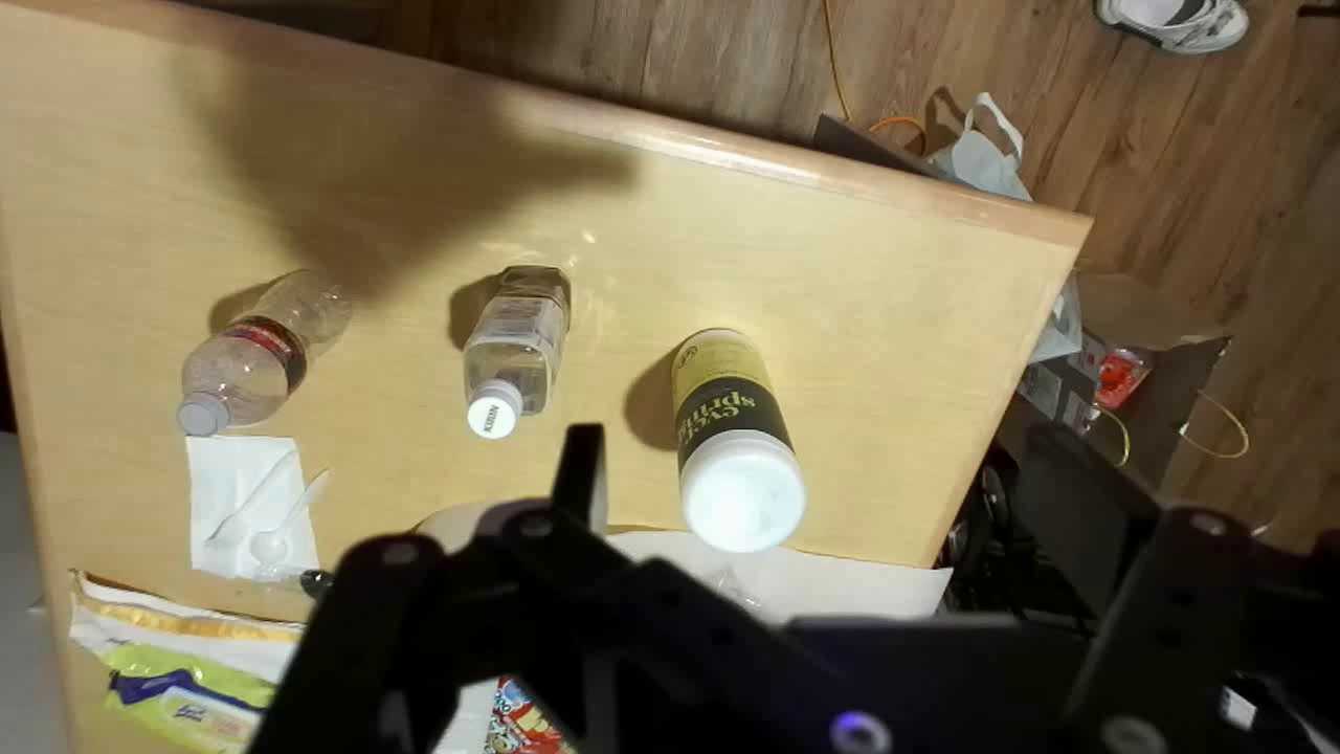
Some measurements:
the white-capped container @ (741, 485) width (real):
3.1 inches
